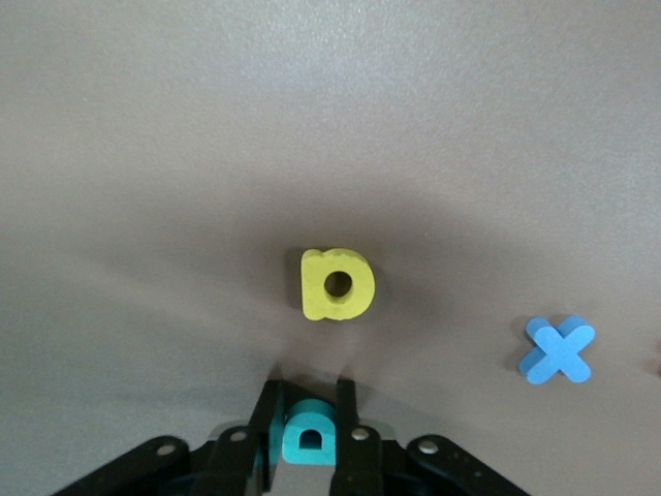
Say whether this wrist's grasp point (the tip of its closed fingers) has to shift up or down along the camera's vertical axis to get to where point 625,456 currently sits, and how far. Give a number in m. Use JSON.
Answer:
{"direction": "down", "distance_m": 0.024}

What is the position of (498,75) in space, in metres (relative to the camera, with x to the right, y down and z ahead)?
(0.052, -0.055, 0.124)

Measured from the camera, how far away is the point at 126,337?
5.86 inches

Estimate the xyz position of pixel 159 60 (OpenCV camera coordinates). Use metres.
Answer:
(-0.053, -0.059, 0.121)

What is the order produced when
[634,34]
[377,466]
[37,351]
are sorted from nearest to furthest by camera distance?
1. [377,466]
2. [634,34]
3. [37,351]

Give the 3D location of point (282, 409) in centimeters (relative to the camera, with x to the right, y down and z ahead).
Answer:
(-2.0, 6.0, 15.3)

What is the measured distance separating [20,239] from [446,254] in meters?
0.148

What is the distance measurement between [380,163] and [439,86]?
3.0 centimetres

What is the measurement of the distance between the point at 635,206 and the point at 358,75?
0.105 m

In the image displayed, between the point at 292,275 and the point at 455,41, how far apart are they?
0.301 feet

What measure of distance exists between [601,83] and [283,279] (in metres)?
0.122

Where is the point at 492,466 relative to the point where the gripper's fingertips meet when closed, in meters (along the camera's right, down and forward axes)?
(0.078, 0.029, 0.005)

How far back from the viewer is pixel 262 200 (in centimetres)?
13.5

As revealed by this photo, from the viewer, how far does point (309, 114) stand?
0.416ft

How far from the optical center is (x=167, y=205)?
13.5 centimetres

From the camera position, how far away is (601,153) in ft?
0.433

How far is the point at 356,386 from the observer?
157 millimetres

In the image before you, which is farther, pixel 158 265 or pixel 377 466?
pixel 158 265

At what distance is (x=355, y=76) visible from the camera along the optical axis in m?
0.124

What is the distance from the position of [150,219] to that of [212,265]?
0.026m

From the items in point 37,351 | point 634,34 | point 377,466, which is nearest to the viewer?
point 377,466

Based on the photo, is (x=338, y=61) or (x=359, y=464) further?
(x=338, y=61)

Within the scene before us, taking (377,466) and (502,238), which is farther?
(502,238)

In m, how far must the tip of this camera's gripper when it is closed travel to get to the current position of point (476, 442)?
0.072

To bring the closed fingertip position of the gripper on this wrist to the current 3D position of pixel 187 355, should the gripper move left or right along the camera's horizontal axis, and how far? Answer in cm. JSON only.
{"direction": "left", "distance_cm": 4.5}

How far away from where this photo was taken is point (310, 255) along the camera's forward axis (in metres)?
0.135

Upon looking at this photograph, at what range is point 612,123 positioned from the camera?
5.09 inches
